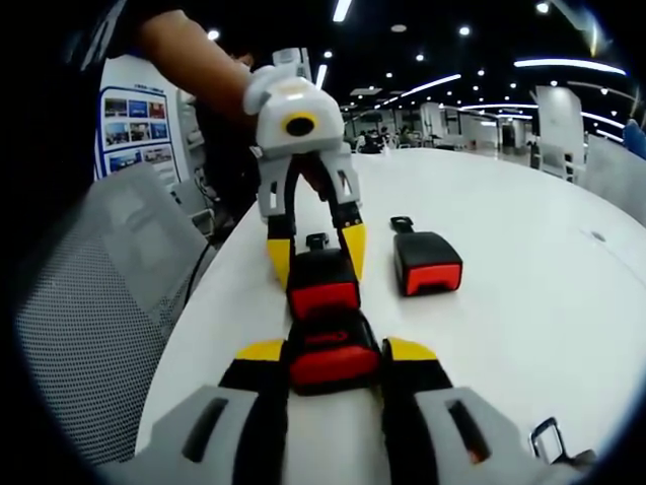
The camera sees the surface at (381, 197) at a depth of 403 millimetres.
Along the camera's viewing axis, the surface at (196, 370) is 117 millimetres out.
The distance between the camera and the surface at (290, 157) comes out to 193 millimetres.
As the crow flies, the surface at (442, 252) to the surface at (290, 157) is 160 millimetres.
